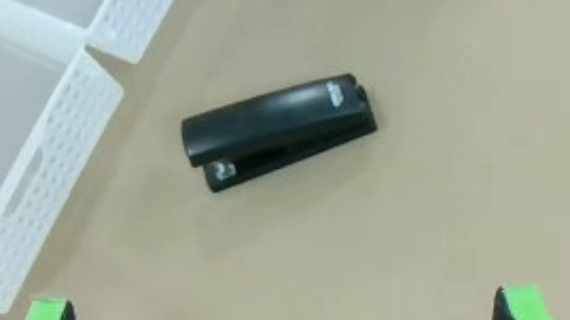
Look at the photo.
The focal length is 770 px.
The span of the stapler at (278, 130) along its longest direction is 116 mm.
